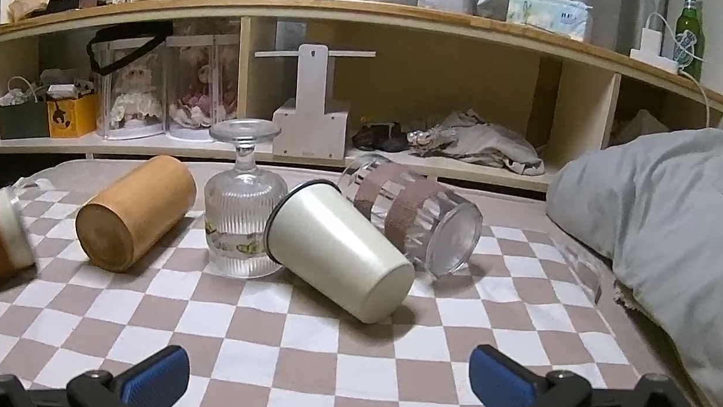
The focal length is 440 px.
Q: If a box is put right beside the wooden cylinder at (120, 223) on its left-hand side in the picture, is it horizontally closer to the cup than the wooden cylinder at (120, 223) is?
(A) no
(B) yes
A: (A)
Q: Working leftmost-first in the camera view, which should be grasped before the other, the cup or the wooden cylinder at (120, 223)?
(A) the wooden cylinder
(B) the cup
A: (A)
